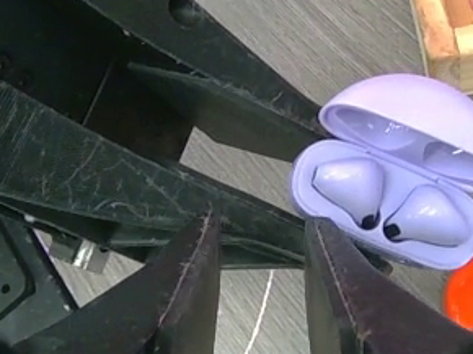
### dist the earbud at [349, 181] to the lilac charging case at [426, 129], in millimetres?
22 millimetres

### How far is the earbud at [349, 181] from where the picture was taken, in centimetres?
14.9 centimetres

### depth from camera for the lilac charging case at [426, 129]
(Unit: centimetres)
13.9 centimetres

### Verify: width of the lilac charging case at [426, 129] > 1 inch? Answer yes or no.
yes

